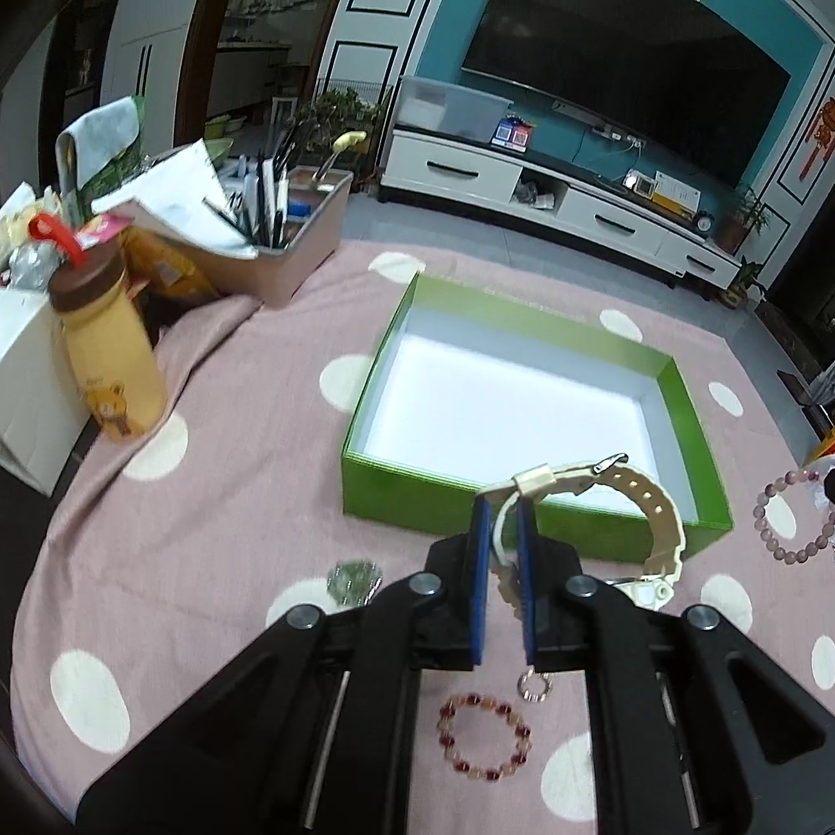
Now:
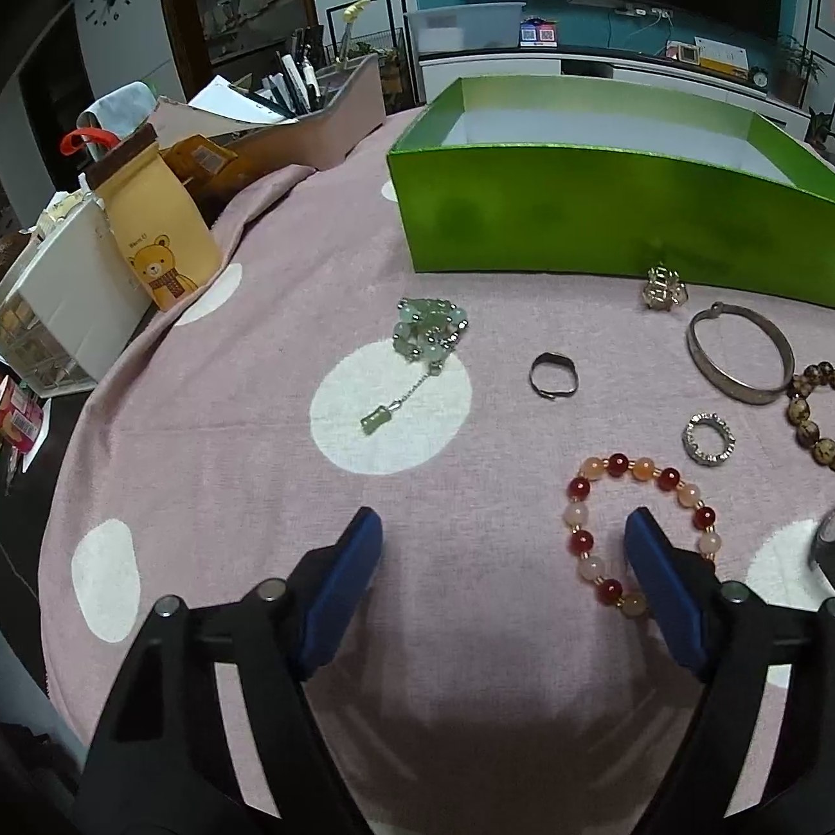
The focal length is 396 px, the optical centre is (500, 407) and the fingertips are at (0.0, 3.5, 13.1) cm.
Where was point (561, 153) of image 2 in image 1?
[475, 496]
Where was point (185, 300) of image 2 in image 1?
[132, 446]
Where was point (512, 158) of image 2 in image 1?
[433, 490]
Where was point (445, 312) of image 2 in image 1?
[368, 578]
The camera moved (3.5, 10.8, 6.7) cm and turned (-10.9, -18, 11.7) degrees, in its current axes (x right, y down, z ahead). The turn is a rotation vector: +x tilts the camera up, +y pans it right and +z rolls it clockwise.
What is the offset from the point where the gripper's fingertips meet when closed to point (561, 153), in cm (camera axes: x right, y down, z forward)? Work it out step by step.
In image 1: (475, 496)
Lens distortion: too large to triangulate
Estimated depth ≈ 14.2 cm
Right of the camera ≈ 2.6 cm
Down from the camera ≈ -10.8 cm
From the fingertips = (right, down, depth) - fingertips = (2.6, -10.8, 14.2) - (0.0, 3.5, 13.1) = (2.6, -14.3, 1.1) cm
Between the fingers? no
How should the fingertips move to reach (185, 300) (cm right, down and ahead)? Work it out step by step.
In image 1: (132, 446)
Lens distortion: too large to triangulate
Estimated depth ≈ 21.0 cm
Right of the camera ≈ -22.8 cm
Down from the camera ≈ -7.7 cm
From the fingertips = (right, down, depth) - fingertips = (-22.8, -7.7, 21.0) - (0.0, 3.5, 13.1) = (-22.8, -11.2, 7.9) cm
Between the fingers? no
